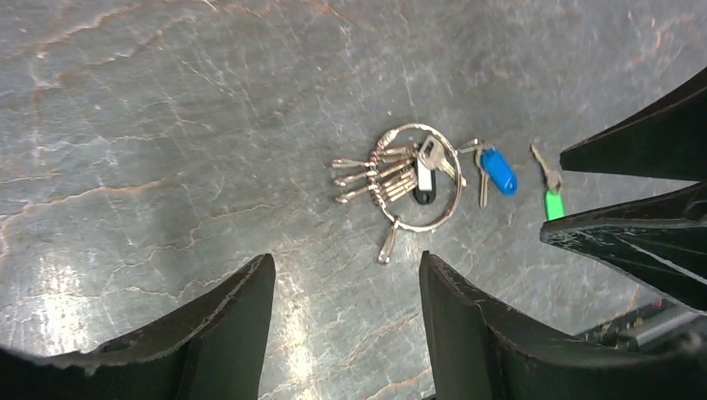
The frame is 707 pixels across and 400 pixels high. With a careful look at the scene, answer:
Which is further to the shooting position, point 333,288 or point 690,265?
point 333,288

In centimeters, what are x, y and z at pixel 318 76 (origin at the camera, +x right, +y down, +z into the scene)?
(-2.5, -8.7, 30.0)

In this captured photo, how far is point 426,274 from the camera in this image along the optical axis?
13.8cm

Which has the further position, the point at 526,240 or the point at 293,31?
the point at 526,240

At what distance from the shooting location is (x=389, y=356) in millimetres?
302

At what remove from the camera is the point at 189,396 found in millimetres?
69

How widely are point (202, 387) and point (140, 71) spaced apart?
0.228 meters

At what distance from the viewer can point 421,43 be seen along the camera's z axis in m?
0.345

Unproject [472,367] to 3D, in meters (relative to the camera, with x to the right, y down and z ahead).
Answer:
(0.025, 0.035, 0.086)

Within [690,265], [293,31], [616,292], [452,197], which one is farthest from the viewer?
[616,292]

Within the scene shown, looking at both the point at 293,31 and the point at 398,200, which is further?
the point at 398,200

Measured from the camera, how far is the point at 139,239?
0.238 metres

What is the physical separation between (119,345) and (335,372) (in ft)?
0.752

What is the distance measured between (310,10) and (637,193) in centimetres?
40.1

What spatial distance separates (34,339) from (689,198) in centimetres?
31.0

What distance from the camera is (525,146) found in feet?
1.270

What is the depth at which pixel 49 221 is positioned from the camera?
220 mm

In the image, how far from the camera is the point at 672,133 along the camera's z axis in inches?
8.16

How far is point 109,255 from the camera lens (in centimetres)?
23.0

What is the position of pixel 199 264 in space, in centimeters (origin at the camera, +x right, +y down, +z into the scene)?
(-9.3, 3.9, 25.1)

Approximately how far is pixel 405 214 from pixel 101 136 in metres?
0.207

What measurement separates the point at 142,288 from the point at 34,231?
0.201ft

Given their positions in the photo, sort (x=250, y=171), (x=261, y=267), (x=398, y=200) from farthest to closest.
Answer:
(x=398, y=200)
(x=250, y=171)
(x=261, y=267)
